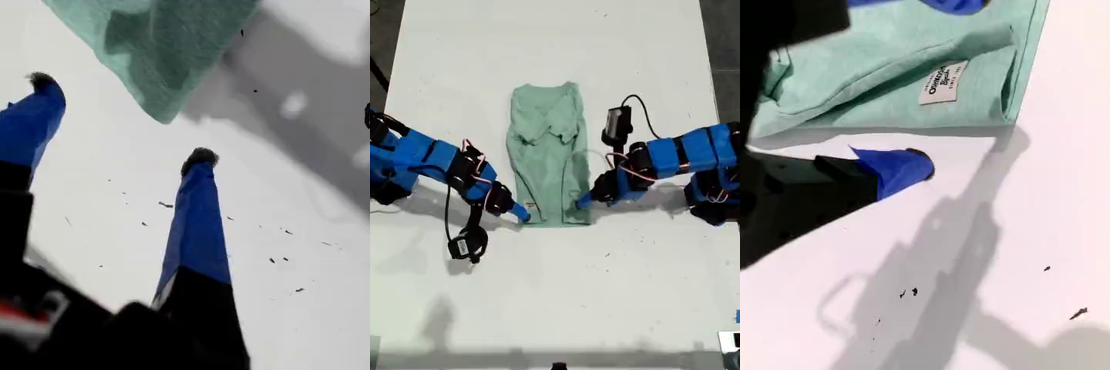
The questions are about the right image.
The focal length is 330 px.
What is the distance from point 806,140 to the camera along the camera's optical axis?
0.236m

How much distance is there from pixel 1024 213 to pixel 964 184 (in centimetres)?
3.4

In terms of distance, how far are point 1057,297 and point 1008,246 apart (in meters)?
0.029

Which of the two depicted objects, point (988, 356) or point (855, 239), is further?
point (855, 239)

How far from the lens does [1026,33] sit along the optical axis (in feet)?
0.503

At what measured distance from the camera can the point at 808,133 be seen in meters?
0.237

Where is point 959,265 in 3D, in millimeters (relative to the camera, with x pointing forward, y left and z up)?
(153, -16, -41)

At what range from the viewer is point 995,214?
0.488 feet

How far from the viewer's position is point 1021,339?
13.2cm

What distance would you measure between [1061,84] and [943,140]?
0.064 m

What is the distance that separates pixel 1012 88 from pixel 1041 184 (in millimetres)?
53

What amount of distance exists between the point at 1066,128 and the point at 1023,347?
101mm

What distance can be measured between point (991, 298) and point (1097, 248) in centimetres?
5.0

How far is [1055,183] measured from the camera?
0.447 ft

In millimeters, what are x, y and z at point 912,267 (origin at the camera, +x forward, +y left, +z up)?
(168, 6, -45)

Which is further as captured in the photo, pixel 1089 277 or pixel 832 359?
pixel 832 359

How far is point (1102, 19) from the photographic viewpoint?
142mm

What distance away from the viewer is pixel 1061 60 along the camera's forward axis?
147mm

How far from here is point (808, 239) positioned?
0.214m

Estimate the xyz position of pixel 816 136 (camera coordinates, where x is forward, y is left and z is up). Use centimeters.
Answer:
(23.1, 7.0, 3.5)
